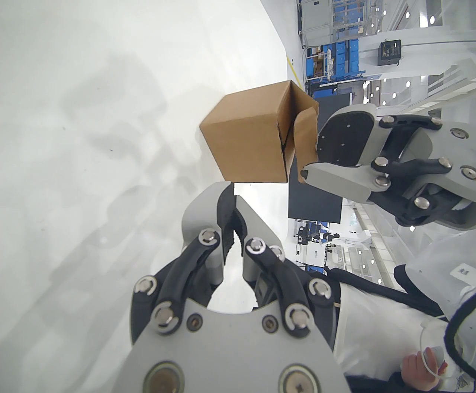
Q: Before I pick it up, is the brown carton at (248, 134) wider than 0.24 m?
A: No
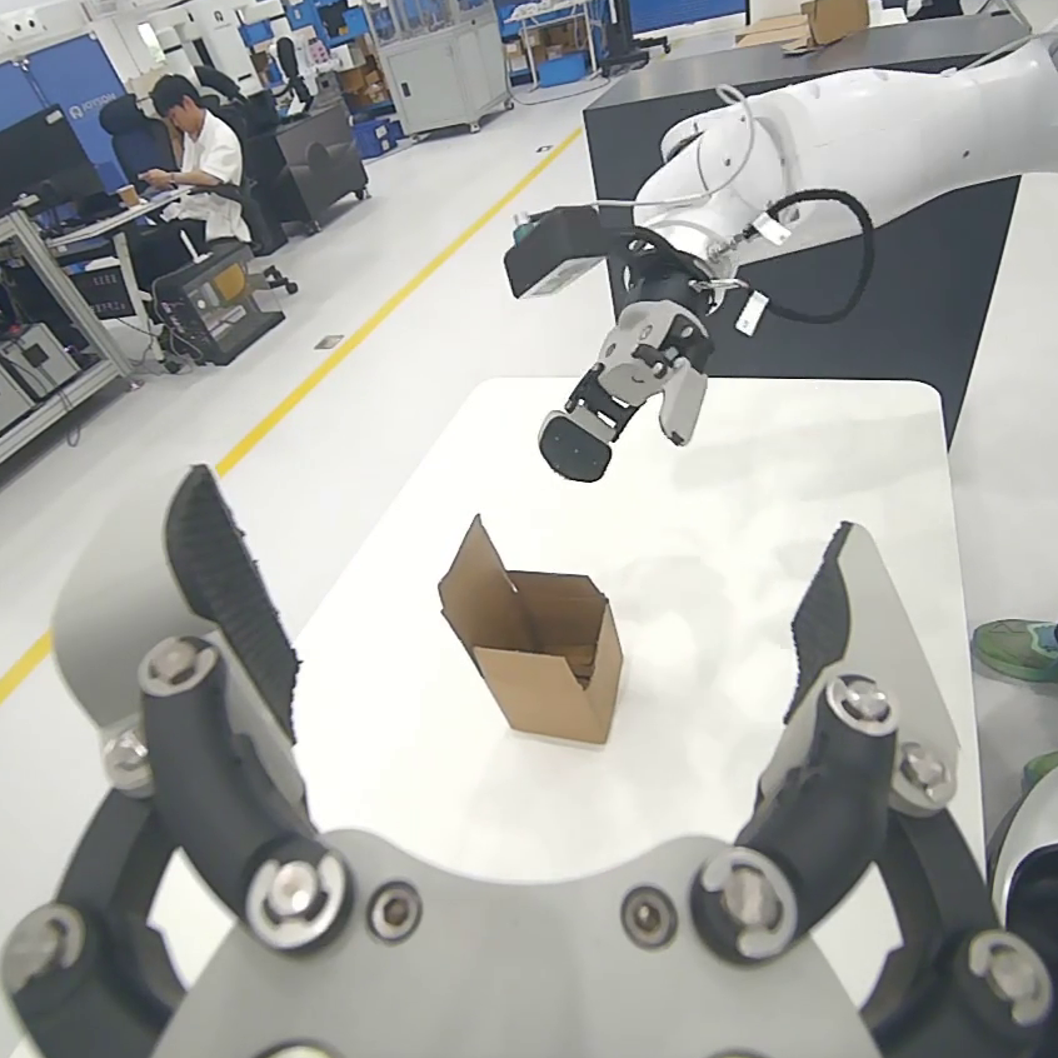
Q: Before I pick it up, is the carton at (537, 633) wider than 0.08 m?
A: Yes
